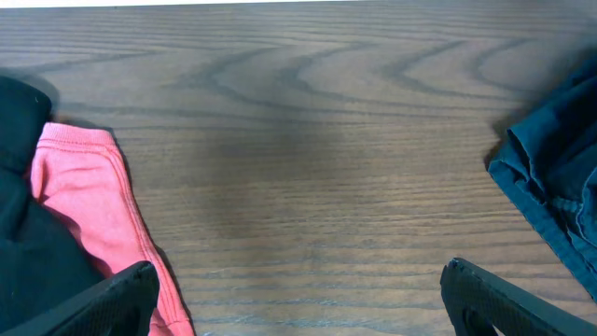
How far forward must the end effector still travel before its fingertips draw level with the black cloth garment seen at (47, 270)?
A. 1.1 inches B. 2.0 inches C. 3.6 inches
C. 3.6 inches
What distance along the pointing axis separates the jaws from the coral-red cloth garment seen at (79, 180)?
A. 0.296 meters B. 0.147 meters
B. 0.147 meters
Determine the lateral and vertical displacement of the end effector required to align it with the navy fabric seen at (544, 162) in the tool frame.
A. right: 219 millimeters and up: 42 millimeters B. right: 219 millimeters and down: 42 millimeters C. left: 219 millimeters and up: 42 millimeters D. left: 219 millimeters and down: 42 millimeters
B. right: 219 millimeters and down: 42 millimeters
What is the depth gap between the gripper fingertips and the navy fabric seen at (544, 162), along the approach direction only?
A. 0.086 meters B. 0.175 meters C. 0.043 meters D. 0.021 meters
B. 0.175 meters
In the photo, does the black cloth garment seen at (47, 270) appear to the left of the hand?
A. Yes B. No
A. Yes
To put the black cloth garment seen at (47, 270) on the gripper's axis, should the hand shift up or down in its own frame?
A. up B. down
B. down
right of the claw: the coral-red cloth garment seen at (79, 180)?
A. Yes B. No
B. No
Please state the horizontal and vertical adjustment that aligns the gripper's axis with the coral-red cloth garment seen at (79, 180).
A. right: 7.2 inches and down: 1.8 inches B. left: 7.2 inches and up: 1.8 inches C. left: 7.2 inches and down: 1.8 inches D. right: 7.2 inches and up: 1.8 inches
C. left: 7.2 inches and down: 1.8 inches
